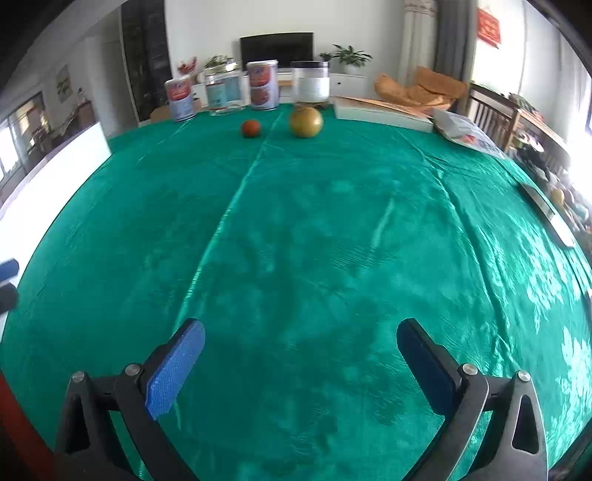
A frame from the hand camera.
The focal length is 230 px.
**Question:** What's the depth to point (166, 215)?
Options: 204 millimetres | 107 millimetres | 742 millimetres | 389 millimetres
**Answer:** 204 millimetres

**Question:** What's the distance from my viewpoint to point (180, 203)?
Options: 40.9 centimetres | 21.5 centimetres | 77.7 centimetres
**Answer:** 21.5 centimetres

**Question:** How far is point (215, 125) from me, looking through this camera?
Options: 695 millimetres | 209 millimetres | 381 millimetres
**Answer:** 381 millimetres

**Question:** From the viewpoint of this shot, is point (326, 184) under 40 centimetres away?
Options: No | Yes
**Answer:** Yes

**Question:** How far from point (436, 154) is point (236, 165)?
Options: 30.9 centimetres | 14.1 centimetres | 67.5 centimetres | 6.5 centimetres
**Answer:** 30.9 centimetres

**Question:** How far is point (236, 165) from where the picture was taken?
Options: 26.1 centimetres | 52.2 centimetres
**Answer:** 26.1 centimetres

